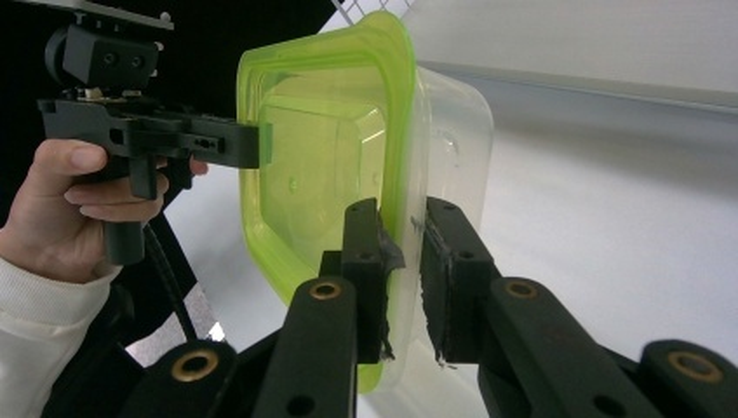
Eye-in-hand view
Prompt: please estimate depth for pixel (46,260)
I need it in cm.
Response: Around 26.2 centimeters.

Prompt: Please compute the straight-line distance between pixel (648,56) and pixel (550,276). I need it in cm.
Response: Around 13.7 centimeters.

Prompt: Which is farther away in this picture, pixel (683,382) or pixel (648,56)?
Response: Pixel (648,56).

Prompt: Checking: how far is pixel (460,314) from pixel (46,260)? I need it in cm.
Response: Around 30.7 centimeters.

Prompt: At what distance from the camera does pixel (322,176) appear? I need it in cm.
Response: Around 18.5 centimeters.

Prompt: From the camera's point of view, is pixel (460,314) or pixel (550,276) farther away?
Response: Pixel (550,276).

